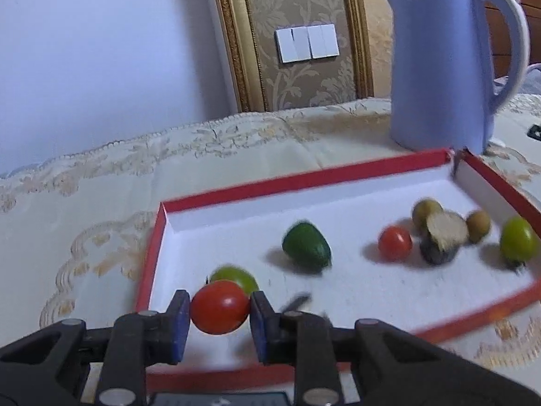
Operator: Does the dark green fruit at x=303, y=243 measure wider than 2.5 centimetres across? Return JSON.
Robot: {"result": true}
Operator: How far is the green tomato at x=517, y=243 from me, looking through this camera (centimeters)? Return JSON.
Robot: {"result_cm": 18.8}
